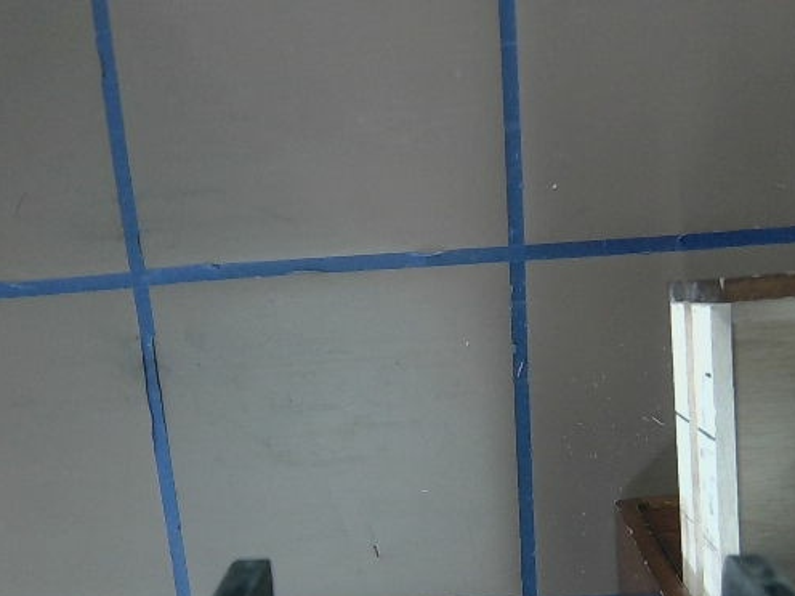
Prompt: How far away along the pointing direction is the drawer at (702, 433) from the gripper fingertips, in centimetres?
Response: Around 16.3 centimetres

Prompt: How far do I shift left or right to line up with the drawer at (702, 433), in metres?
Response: Right 0.095 metres

